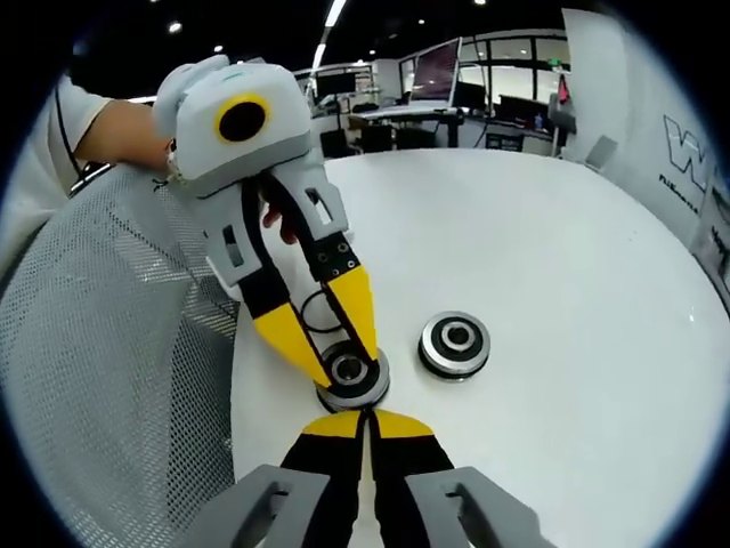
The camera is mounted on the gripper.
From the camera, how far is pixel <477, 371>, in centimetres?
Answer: Roughly 12.0 cm from the viewpoint.
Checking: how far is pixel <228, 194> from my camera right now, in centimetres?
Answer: I'd say 10.1 cm.
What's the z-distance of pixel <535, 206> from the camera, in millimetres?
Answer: About 283 mm.
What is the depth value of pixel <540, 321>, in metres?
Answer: Roughly 0.151 m.
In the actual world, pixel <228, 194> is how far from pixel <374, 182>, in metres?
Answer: That's roughly 0.295 m.
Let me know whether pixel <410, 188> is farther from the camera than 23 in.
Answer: no
